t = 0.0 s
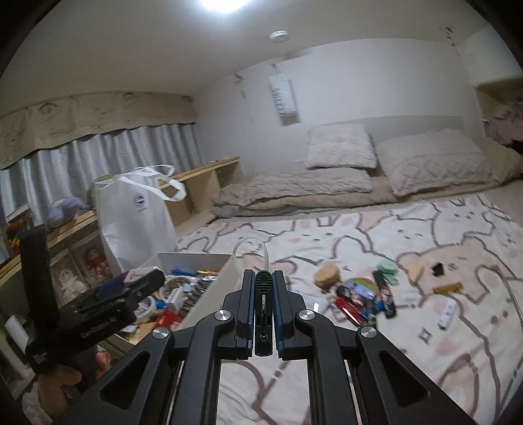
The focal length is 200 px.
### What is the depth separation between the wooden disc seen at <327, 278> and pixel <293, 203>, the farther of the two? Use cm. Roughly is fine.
51 cm

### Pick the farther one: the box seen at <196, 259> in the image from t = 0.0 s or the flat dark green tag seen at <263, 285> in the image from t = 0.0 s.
the box

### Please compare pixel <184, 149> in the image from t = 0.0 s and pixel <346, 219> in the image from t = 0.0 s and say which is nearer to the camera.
pixel <346, 219> in the image from t = 0.0 s

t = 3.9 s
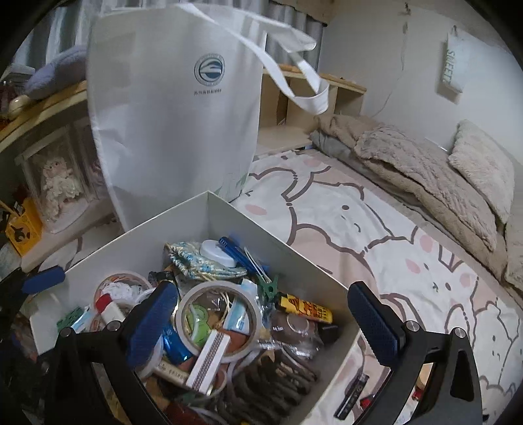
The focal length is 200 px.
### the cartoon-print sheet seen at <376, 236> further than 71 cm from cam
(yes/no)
no

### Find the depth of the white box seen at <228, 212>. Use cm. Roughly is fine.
25 cm

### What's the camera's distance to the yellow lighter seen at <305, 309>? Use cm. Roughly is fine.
20 cm

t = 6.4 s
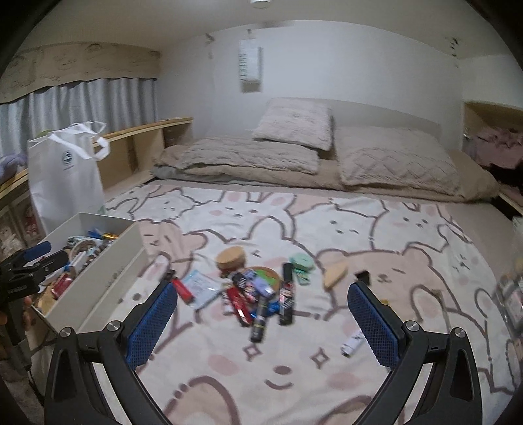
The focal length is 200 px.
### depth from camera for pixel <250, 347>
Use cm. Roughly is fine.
26 cm

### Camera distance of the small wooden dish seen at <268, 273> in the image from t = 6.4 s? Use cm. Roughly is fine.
40 cm

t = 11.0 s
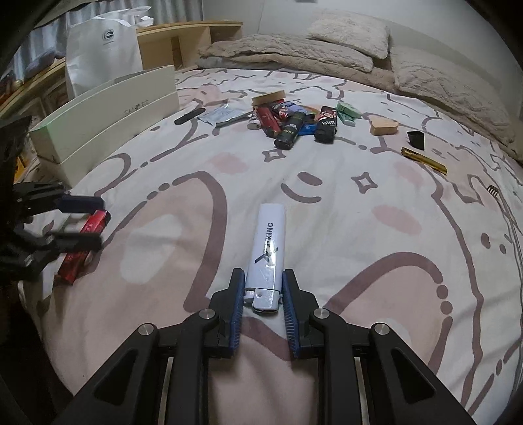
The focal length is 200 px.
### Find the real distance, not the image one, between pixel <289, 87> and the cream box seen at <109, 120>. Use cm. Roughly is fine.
43 cm

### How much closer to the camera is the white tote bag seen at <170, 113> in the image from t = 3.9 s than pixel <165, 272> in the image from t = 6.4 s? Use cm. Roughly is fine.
22 cm

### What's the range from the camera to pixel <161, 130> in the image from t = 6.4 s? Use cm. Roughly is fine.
96 cm

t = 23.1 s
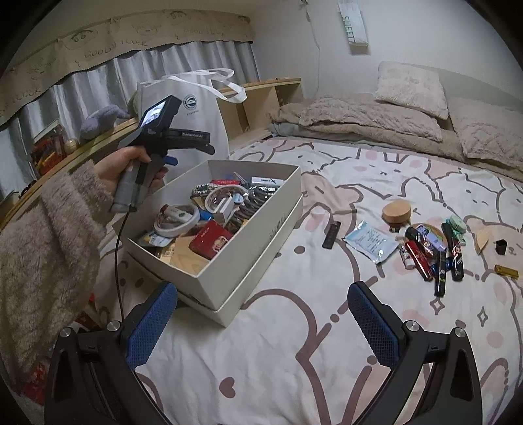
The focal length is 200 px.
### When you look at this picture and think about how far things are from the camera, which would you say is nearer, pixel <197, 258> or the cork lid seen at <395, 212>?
pixel <197, 258>

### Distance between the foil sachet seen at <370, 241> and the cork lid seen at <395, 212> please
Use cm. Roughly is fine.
10 cm

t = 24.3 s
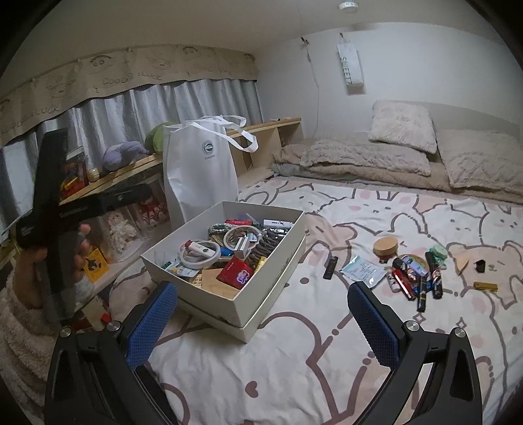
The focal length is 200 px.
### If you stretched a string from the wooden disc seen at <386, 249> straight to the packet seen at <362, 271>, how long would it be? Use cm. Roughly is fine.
9 cm

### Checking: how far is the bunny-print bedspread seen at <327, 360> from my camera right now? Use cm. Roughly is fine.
25 cm

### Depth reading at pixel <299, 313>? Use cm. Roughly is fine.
35 cm

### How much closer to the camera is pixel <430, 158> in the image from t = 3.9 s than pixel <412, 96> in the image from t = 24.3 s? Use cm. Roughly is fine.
28 cm

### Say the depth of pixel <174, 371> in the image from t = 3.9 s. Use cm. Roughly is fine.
13 cm

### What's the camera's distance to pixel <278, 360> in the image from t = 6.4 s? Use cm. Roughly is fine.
24 cm

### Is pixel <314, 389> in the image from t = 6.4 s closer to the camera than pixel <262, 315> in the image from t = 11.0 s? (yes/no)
no

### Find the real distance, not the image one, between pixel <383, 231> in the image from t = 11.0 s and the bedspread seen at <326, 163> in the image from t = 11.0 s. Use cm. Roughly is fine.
9 cm

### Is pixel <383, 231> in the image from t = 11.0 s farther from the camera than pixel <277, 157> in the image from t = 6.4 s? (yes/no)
no

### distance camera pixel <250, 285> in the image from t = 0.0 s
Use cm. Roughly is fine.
10 cm

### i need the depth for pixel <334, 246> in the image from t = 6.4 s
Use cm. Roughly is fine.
48 cm

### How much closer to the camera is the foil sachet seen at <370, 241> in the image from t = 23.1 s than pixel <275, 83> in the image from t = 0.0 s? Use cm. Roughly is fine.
71 cm

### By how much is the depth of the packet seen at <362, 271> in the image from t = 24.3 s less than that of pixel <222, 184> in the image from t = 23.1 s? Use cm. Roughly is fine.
7 cm

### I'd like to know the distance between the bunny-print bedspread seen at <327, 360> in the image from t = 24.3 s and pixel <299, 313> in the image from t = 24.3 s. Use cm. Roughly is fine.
11 cm

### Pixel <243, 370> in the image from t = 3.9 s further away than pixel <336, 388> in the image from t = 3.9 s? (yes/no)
no

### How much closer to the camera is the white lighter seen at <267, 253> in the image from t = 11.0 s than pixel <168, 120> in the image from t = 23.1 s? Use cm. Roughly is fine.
15 cm

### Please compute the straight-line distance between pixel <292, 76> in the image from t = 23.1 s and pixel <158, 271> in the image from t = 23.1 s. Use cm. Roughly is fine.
144 cm

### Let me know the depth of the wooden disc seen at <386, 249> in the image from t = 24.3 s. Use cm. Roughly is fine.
42 cm

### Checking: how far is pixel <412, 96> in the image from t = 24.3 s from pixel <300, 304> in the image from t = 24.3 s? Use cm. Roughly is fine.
132 cm

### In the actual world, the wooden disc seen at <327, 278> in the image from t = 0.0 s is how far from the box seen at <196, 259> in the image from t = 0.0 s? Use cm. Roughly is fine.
34 cm

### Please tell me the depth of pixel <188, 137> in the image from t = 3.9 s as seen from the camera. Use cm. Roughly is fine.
23 cm

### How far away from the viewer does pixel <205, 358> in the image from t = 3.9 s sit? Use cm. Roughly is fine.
14 cm

